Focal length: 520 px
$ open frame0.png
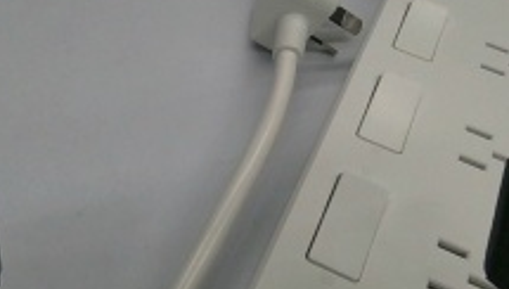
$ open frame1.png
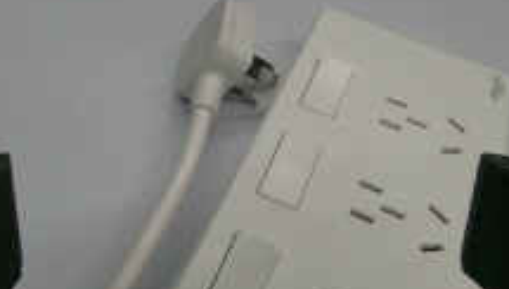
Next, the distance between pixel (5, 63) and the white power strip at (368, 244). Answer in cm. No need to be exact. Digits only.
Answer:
16
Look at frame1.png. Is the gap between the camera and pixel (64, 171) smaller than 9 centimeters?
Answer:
No.
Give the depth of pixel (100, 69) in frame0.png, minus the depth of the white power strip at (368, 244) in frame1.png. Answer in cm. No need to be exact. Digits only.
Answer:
3
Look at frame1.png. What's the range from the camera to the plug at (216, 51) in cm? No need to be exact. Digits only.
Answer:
19
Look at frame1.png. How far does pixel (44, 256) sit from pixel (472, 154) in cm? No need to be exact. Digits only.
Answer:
16
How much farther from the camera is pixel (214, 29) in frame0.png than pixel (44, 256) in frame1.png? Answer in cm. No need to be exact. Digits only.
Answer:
5
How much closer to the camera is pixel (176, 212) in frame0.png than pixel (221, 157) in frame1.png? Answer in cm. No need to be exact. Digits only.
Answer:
4
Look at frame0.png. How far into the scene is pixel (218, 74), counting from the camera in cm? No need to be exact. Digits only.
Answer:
20
